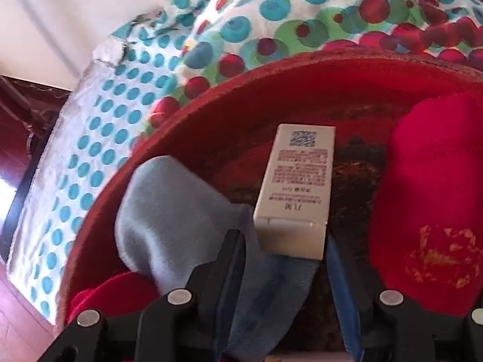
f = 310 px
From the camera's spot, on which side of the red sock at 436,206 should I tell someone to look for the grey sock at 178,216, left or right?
left
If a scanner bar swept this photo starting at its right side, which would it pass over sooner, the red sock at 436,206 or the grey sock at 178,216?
the red sock
